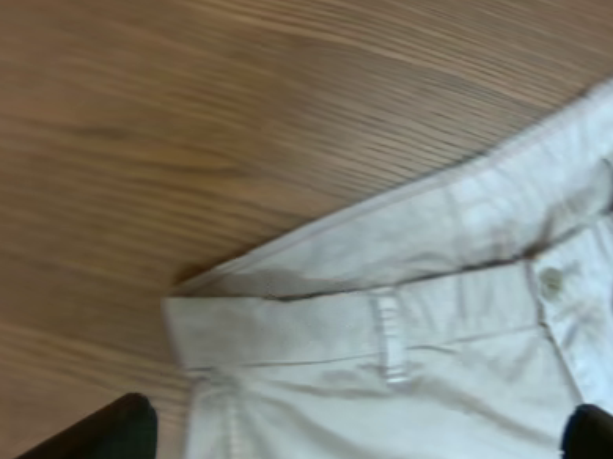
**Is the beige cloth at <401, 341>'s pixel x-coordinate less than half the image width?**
no

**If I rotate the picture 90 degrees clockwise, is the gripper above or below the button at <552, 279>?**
above

